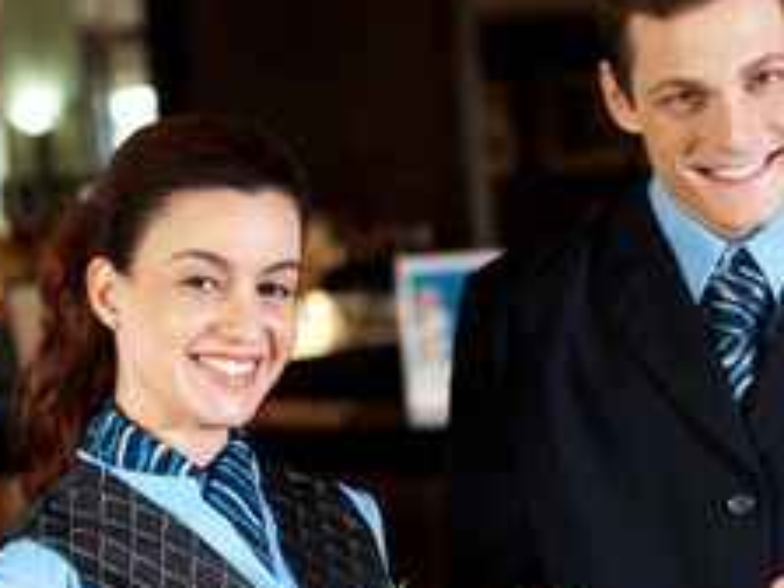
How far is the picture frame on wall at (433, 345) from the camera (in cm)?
540.2
